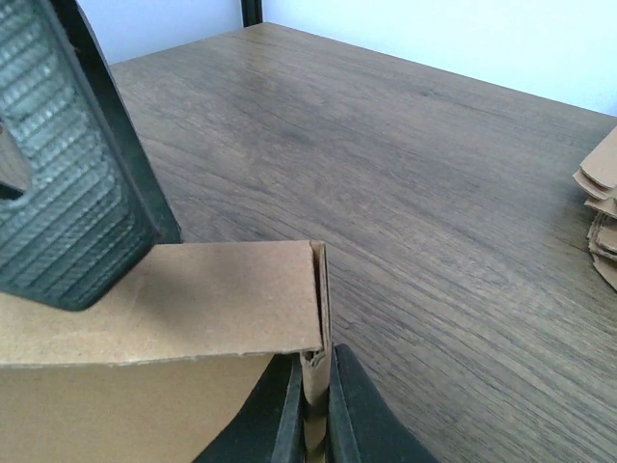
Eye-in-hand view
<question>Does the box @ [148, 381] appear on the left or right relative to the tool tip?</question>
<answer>left</answer>
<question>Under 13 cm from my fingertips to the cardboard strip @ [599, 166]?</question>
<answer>nope</answer>
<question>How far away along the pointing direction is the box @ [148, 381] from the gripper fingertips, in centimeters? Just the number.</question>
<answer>1.7</answer>
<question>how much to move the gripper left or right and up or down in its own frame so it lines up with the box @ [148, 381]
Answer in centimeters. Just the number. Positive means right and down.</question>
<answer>(-5.3, 2.4)</answer>
